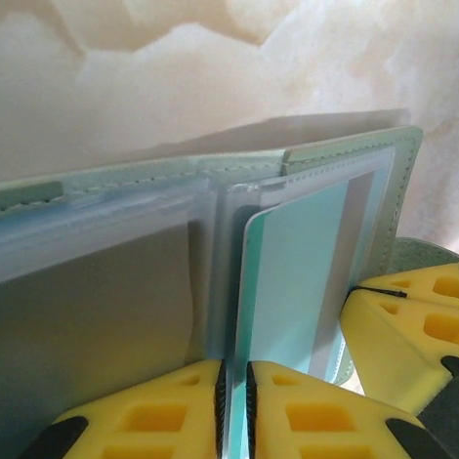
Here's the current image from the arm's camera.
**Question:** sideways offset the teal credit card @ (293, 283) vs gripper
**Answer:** 1.5 centimeters right.

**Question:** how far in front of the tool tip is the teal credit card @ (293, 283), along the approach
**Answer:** 1.9 centimeters.

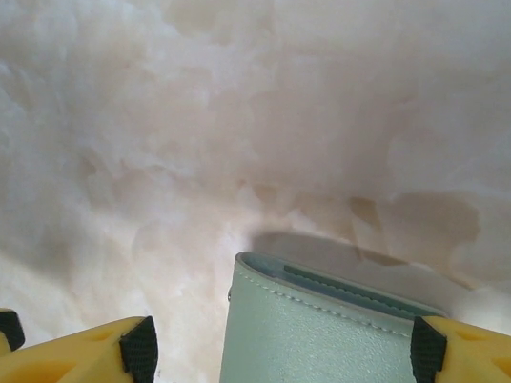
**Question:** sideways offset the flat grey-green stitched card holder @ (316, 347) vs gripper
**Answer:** 1.0 centimeters right.

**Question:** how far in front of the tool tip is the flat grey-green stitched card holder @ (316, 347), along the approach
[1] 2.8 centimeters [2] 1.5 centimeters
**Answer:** [2]

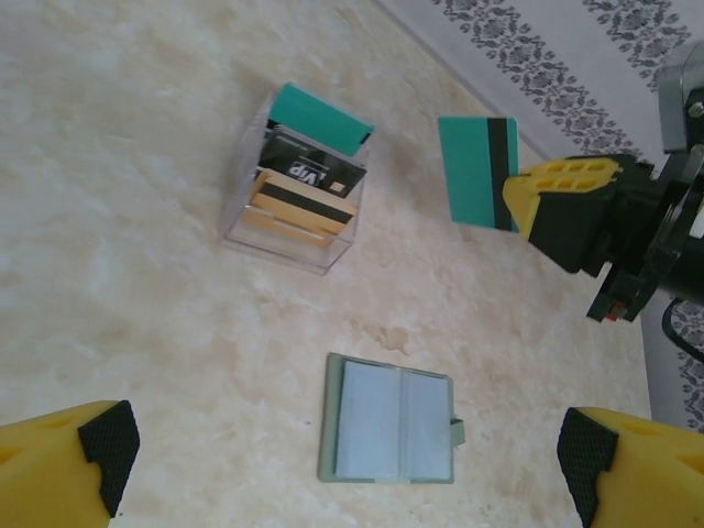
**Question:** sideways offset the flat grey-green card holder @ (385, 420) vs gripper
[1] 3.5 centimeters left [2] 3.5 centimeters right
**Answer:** [2]

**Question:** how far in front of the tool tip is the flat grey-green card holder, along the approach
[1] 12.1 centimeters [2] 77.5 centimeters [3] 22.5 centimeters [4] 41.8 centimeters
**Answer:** [3]

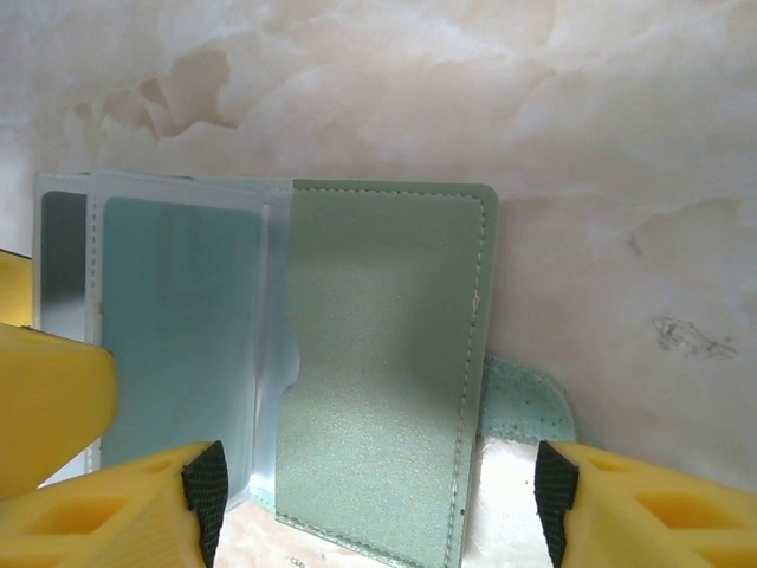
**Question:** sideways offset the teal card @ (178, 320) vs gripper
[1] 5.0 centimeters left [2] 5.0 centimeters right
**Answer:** [1]

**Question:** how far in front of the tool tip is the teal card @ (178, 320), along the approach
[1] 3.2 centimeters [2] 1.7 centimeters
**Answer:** [1]

